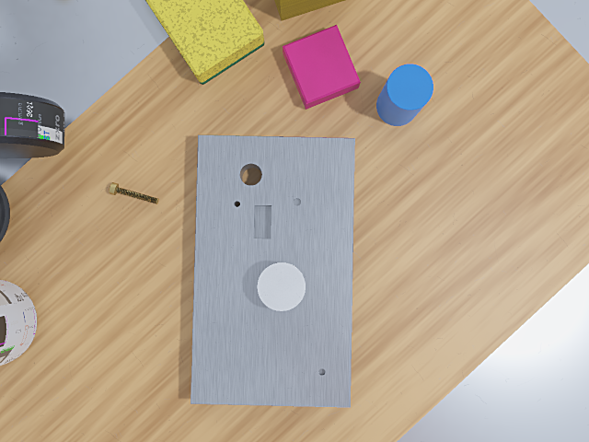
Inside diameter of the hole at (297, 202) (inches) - 0.2 inches
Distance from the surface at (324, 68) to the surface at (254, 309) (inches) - 7.5 inches
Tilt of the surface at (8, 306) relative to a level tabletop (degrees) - 90 deg
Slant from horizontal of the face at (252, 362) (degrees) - 0 deg
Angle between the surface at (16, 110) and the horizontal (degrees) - 33 deg
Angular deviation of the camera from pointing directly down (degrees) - 3 deg
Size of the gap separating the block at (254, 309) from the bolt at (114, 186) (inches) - 1.3 inches
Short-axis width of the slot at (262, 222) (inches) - 0.5 inches
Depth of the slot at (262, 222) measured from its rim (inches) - 0.4 inches
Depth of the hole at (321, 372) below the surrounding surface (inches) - 0.2 inches
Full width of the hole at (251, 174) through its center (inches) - 0.7 inches
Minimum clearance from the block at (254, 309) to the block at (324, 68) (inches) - 1.0 inches
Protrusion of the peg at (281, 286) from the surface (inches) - 1.0 inches
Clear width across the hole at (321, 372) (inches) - 0.2 inches
